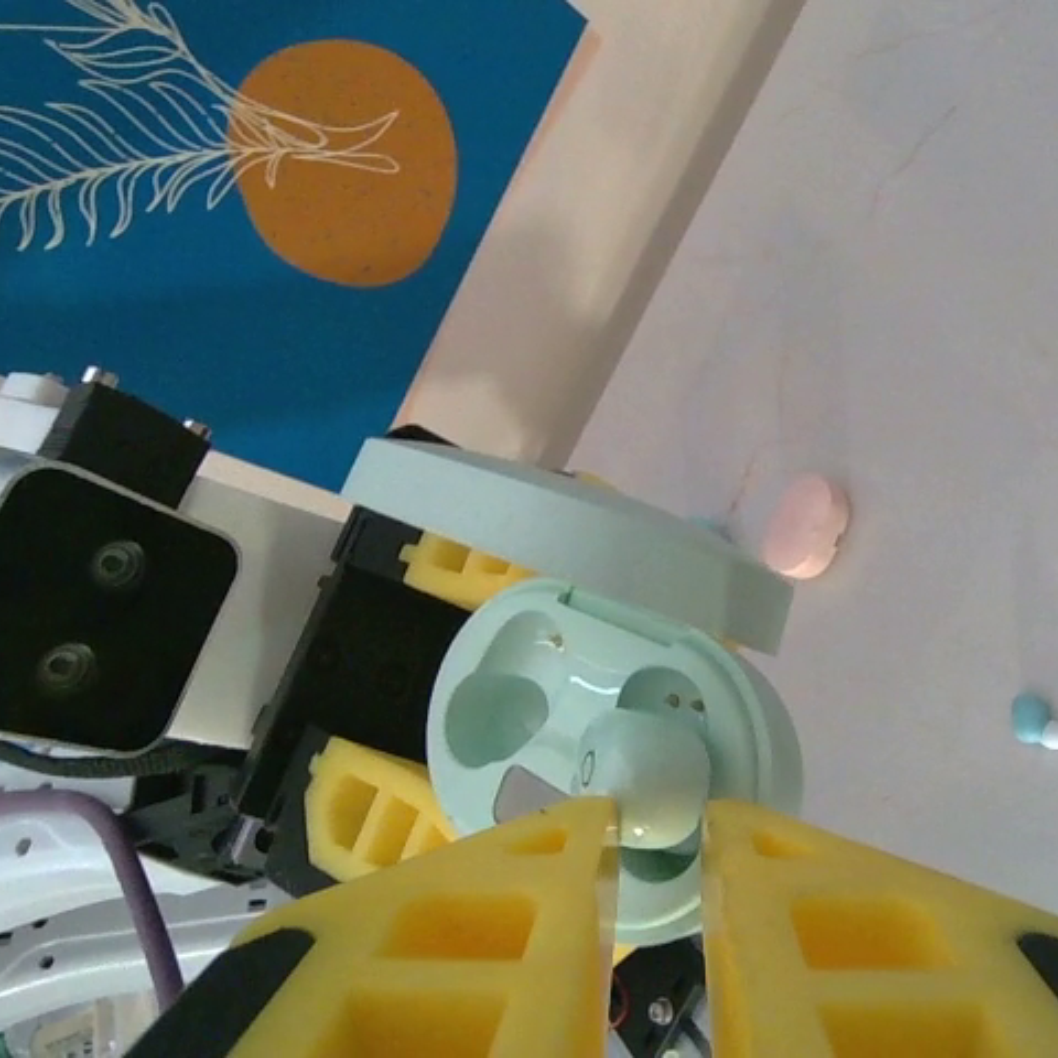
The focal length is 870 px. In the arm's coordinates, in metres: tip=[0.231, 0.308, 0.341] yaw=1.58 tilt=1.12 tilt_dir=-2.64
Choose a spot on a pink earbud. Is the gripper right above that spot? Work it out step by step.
Pink earbud: pixel (801, 523)
Spot straight below the gripper: (677, 842)
Error right in the image ≈ -0.183 m (measured in the arm's xy plane; from this camera angle, the point appears right of the landing spot)
Error up in the image ≈ 0.214 m
Image right, in the arm's axes = (cos(yaw), sin(yaw)) = (cos(1.58), sin(1.58)) = (-0.009, 1.000)
Image up, in the arm's axes = (-sin(yaw), cos(yaw)) = (-1.000, -0.009)
Move = error right · image right + error up · image up = -0.183 · (-0.009, 1.000) + 0.214 · (-1.000, -0.009) = (-0.212, -0.185) m
Target = tip + move = (0.231, 0.308) + (-0.212, -0.185) = (0.019, 0.123) m
Distance to move = √((-0.212)² + (-0.185)²) = 0.281 m
Lined up (within 0.02 m)? 0.281 ≥ 0.02, so no
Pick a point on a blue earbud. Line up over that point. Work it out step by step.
Blue earbud: pixel (1030, 721)
Spot straight below the gripper: (677, 842)
Error right in the image ≈ -0.074 m (measured in the arm's xy plane; from this camera angle, the point appears right of the landing spot)
Error up in the image ≈ 0.081 m
Image right, in the arm's axes = (cos(yaw), sin(yaw)) = (cos(1.58), sin(1.58)) = (-0.009, 1.000)
Image up, in the arm's axes = (-sin(yaw), cos(yaw)) = (-1.000, -0.009)
Move = error right · image right + error up · image up = -0.074 · (-0.009, 1.000) + 0.081 · (-1.000, -0.009) = (-0.080, -0.075) m
Target = tip + move = (0.231, 0.308) + (-0.080, -0.075) = (0.151, 0.233) m
Distance to move = √((-0.080)² + (-0.075)²) = 0.110 m
Already lined up (within 0.02 m)? 0.110 ≥ 0.02, so no
